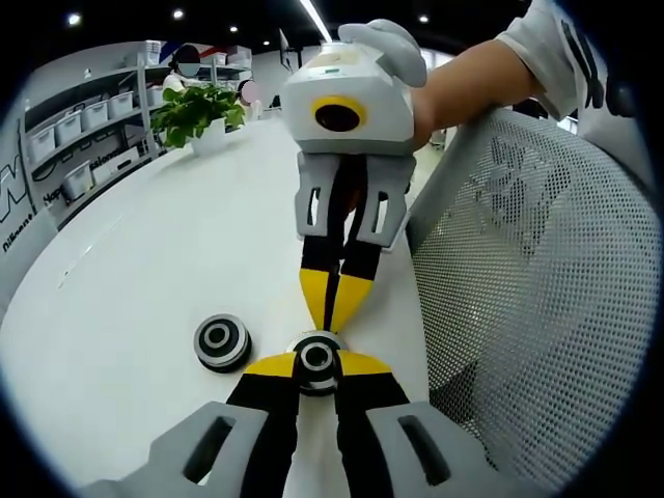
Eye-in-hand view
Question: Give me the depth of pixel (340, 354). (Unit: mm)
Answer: approximately 102 mm

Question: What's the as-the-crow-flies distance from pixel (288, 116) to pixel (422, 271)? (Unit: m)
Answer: approximately 0.200 m

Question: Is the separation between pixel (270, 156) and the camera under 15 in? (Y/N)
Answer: N

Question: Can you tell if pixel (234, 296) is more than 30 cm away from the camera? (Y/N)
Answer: N

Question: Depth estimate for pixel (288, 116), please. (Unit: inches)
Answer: approximately 3.8 in

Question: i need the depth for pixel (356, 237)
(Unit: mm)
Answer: approximately 138 mm

